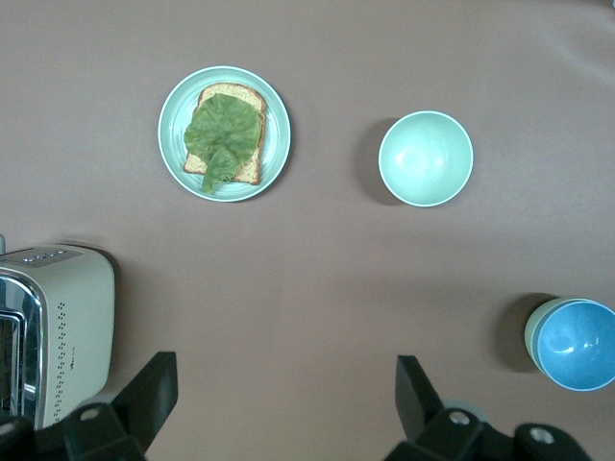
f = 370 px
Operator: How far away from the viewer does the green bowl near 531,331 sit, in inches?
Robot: 22.4 in.
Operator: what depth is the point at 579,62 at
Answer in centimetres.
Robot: 56.4 cm from the camera.
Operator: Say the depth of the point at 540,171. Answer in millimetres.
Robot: Roughly 583 mm.
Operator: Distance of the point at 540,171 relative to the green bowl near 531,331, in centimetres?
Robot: roughly 25.1 cm
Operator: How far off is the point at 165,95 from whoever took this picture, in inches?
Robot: That's 22.6 in.
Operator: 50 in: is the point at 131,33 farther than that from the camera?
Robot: no
